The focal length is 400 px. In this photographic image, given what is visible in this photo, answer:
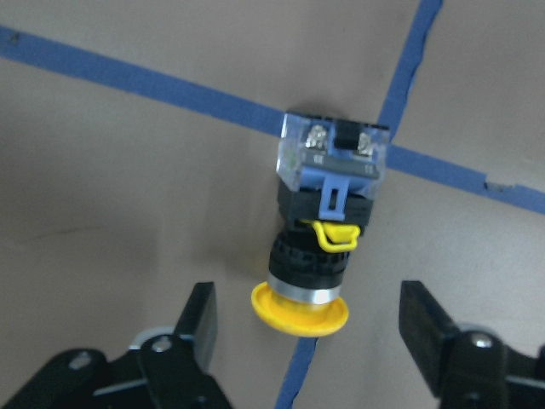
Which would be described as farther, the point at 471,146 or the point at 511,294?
the point at 511,294

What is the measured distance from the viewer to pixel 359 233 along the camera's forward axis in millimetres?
136

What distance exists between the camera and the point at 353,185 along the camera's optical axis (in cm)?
13.2

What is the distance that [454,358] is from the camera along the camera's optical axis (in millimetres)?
100

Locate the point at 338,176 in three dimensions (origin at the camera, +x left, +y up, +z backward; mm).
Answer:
(-19, 8, -127)

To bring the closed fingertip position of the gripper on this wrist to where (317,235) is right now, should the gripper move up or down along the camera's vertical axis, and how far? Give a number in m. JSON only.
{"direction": "up", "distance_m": 0.027}

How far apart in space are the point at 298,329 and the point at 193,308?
3.9 cm

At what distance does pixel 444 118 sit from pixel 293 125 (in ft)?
0.23

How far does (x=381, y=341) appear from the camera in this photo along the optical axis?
0.626ft

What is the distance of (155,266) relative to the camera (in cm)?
16.3

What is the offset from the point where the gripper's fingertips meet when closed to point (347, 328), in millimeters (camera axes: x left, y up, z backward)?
(-20, -20, -27)

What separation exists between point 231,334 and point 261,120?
9.4 centimetres

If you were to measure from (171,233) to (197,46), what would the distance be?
0.07 meters

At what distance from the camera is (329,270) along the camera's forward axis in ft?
0.46

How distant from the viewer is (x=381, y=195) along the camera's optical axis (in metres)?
0.17

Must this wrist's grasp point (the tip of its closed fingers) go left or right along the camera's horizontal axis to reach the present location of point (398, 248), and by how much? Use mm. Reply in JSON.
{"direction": "right", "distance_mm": 42}

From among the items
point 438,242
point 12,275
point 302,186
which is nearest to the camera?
point 302,186

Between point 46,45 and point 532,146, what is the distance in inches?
7.85

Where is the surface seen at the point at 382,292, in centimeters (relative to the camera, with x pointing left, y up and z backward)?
(-4.8, -4.1, -18.4)

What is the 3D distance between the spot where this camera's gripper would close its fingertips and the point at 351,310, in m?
0.03

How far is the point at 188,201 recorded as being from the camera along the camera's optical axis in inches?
6.24

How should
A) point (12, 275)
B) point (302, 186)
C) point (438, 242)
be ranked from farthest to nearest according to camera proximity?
1. point (438, 242)
2. point (12, 275)
3. point (302, 186)

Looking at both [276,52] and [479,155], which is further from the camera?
[479,155]

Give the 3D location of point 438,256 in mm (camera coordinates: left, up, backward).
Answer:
(-74, -25, -184)

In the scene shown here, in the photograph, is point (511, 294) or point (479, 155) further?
point (511, 294)

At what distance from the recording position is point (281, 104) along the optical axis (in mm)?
154

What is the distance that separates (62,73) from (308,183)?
9.5cm
